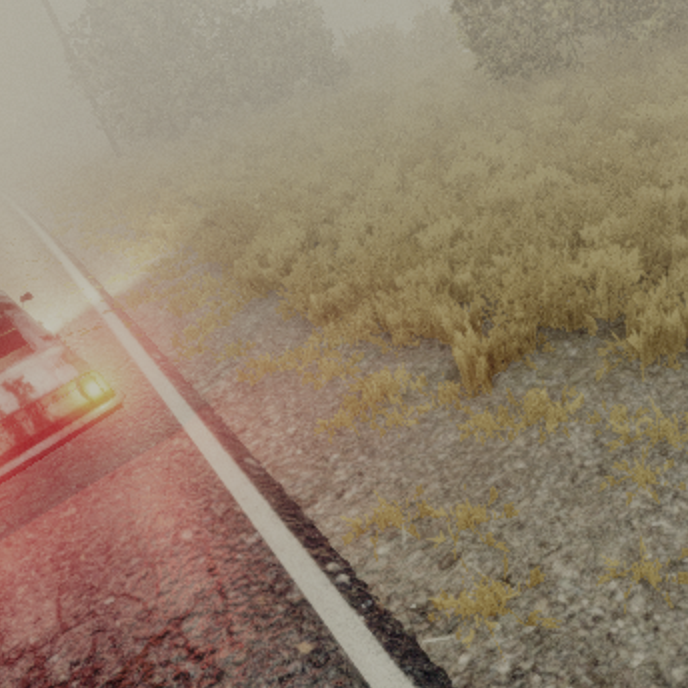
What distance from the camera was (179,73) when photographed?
2639cm

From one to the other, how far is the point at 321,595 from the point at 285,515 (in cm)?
90

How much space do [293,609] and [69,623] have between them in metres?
1.60

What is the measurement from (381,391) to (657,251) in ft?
10.1

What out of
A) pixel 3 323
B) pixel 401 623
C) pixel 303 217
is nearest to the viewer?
pixel 401 623

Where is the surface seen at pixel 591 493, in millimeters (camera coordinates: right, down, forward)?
(1532, 924, 3751)

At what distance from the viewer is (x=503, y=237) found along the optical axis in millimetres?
6953

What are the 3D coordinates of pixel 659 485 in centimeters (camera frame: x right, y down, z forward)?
(189, 85, 360)

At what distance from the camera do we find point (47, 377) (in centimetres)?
567

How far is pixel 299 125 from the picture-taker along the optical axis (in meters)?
19.0

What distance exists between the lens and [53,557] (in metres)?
4.92

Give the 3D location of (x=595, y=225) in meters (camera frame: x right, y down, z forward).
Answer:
(2.43, -1.13, 6.09)

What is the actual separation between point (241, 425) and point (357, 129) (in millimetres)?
12123

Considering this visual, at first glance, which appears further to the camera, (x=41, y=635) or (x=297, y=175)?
(x=297, y=175)

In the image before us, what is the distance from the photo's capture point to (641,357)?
15.0 ft

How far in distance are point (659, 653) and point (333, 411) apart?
345 cm

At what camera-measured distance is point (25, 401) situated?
5.43 meters

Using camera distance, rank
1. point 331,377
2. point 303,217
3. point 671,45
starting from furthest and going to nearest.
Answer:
1. point 671,45
2. point 303,217
3. point 331,377

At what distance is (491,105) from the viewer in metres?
12.9

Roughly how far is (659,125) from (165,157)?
20.4 metres

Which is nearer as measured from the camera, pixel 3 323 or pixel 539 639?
pixel 539 639

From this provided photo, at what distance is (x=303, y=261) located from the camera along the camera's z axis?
24.7 feet
